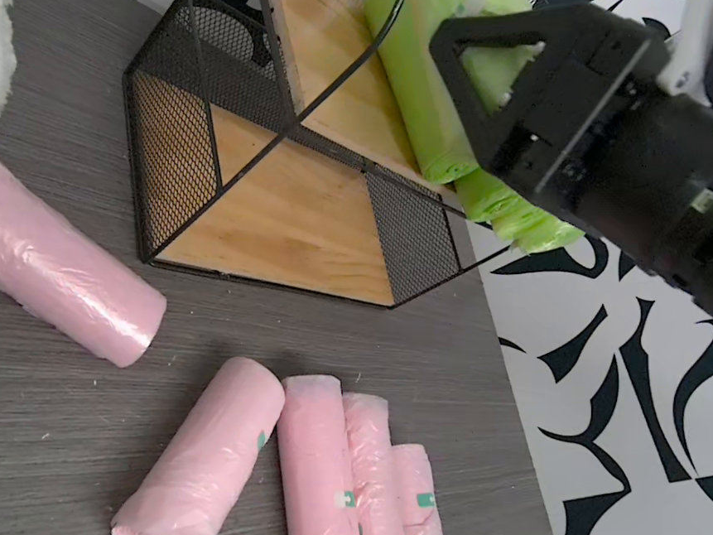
[request] depth from camera for the spot at pixel 427,12
Use cm. Round it. Return JSON.
[reply] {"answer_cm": 32}
[request] Please identify which of the spot at pixel 320,127 and the spot at pixel 599,518 is nearest the camera. Return JSON.
[reply] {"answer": "spot at pixel 320,127"}
[request] What distance is the spot at pixel 428,403 from the camera at? Use cm. Round it. Return JSON.
[reply] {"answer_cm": 61}
[request] Estimate how far from the lens the spot at pixel 647,49 is. Use cm. Round it. Return JSON.
[reply] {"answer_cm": 22}
